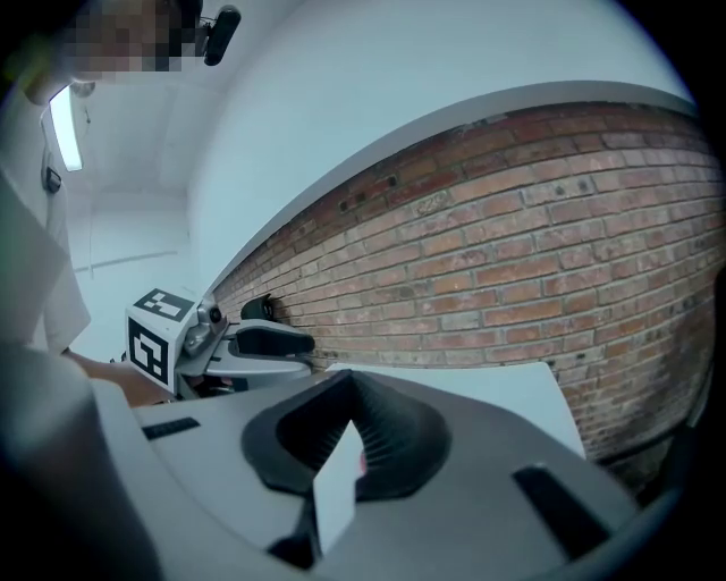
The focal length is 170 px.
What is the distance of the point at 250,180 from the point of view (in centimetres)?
63.8

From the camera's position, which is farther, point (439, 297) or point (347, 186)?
point (347, 186)

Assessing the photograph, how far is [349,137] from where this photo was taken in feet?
1.188

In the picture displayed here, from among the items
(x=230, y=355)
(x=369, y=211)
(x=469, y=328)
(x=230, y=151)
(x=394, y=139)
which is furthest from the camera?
(x=230, y=151)

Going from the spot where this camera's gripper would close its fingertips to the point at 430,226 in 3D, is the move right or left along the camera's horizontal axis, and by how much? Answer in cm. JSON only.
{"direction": "right", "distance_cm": 20.3}

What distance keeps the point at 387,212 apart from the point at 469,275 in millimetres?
299

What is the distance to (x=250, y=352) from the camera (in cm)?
19.2

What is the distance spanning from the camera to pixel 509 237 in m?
0.340

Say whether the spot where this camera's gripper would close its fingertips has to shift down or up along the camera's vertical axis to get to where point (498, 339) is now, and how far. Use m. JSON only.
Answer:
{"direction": "down", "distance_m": 0.089}

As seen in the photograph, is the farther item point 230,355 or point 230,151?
point 230,151

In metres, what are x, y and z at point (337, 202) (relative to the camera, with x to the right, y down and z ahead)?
(-0.083, -0.316, 0.581)

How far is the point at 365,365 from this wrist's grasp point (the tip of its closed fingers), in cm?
61.9

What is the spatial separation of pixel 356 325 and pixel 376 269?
0.231m

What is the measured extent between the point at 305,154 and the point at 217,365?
59.2cm

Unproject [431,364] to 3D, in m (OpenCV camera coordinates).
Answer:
(0.237, 0.250, 0.519)

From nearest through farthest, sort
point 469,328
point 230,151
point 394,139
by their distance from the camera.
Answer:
point 394,139
point 469,328
point 230,151

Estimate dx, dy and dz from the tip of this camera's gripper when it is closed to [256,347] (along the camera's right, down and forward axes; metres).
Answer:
(-0.130, 0.024, 0.095)

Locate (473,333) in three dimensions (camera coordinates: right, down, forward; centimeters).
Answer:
(32.6, 12.5, 43.3)

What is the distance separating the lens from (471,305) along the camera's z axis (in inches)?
16.77

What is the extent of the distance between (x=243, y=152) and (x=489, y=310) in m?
1.245

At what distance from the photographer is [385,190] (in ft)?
1.585

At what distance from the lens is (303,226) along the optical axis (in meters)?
0.695

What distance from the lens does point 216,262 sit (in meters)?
1.092

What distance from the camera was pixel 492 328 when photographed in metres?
0.402

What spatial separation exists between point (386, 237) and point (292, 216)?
404mm

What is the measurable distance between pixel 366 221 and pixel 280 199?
32.4cm
